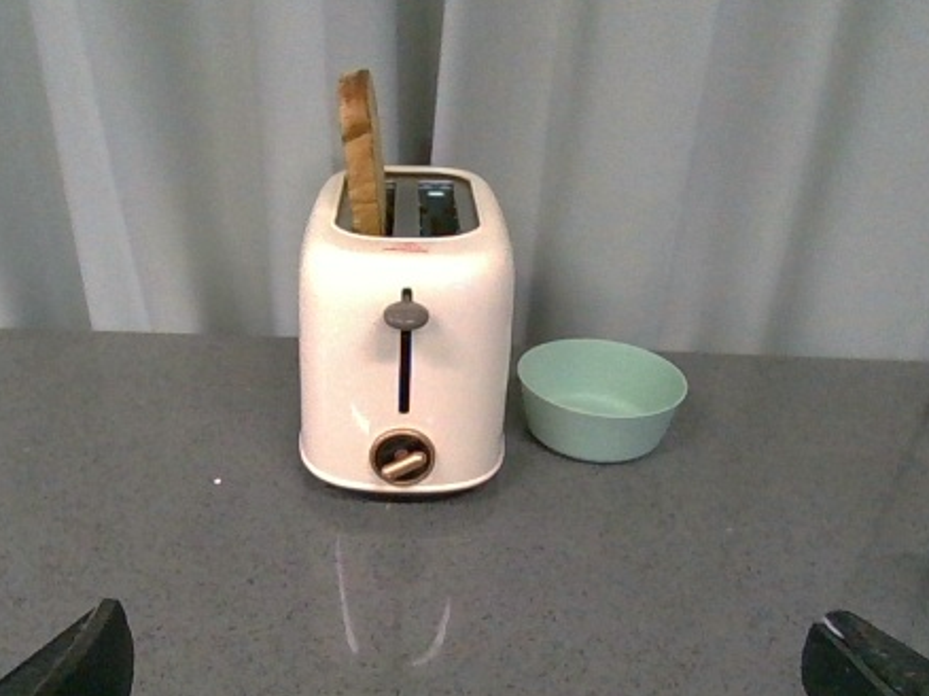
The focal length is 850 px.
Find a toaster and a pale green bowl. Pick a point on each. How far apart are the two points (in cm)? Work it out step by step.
Toaster: at (408, 312), depth ≈ 45.4 cm
Pale green bowl: at (590, 383), depth ≈ 67.1 cm
Gap across the image ≈ 15.2 cm
Depth gap = 67.1 − 45.4 = 21.7 cm
Distance = √(gap across the image² + depth gap²) = √(15.2² + 21.7²) = 26.5 cm
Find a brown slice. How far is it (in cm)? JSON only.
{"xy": [359, 132], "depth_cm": 49.5}
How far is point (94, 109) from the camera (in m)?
0.647
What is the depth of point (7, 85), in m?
0.674
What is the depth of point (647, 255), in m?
0.700
